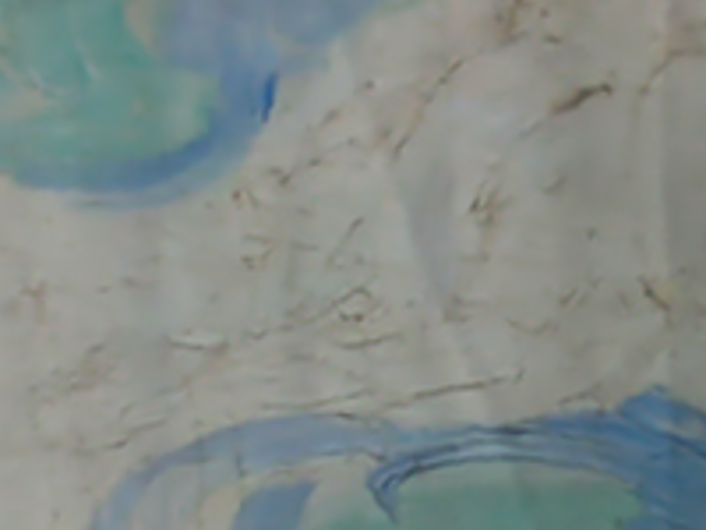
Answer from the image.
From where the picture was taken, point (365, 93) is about 18 in away.
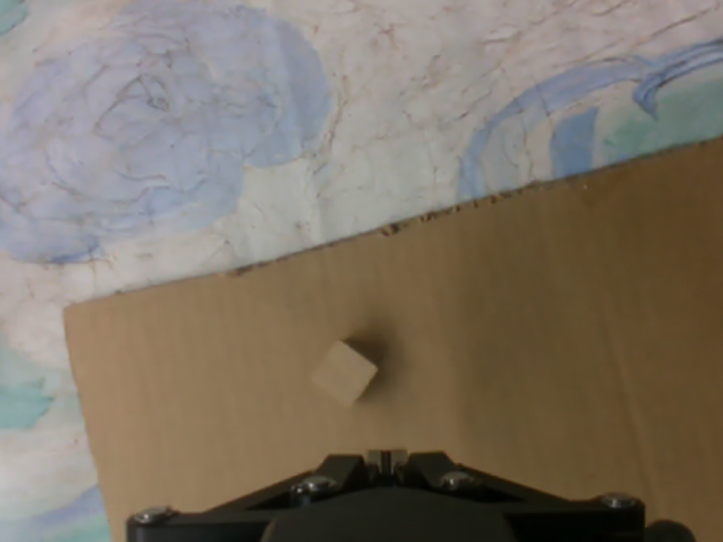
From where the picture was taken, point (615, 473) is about 12 in away.
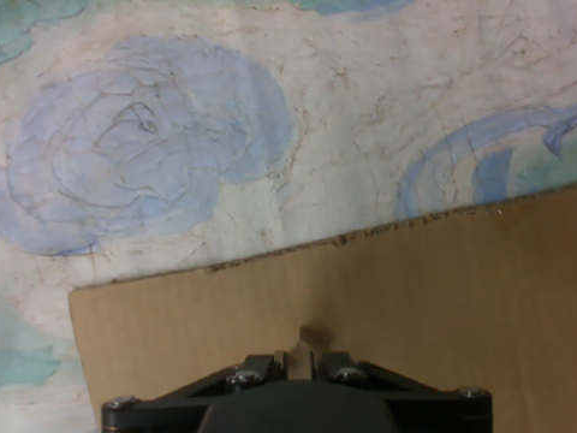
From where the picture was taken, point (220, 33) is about 11 in away.
